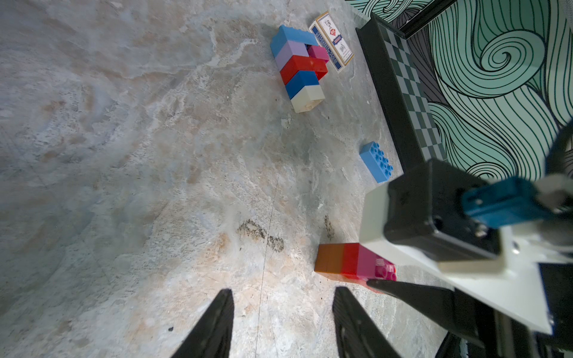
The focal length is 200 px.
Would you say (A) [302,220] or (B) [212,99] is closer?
(B) [212,99]

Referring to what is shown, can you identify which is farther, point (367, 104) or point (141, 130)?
point (367, 104)

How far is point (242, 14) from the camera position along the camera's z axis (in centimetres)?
26.8

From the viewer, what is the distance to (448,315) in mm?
131

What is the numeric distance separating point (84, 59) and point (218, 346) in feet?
0.70

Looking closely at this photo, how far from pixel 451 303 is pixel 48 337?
0.818 ft

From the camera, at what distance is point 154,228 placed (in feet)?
0.52

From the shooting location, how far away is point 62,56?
149 millimetres

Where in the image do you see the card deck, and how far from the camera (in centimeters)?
[332,40], 35.8 centimeters

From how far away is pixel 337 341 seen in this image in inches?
3.51

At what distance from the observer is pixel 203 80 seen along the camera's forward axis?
8.35 inches

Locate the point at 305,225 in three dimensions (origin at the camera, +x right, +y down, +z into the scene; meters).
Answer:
(0.028, 0.049, 0.245)

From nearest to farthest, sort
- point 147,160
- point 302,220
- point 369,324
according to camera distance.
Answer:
point 369,324
point 147,160
point 302,220

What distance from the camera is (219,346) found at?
7.7 centimetres

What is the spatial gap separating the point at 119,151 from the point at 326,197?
22.8 centimetres

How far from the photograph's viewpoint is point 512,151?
1.745ft

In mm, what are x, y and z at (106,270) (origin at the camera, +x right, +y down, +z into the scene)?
(-120, 56, 136)

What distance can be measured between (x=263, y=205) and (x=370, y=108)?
337 millimetres
